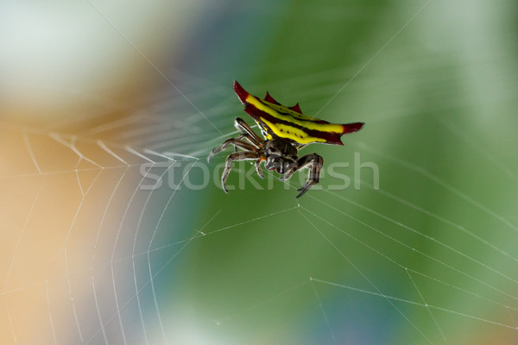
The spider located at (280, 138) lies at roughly 0.057m from the camera.
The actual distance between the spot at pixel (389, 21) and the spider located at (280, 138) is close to 0.015m.
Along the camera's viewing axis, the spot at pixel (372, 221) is 0.049m out.
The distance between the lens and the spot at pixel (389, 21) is 0.049m.
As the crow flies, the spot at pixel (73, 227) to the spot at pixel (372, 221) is 0.025m.
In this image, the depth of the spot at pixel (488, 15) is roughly 0.049m.
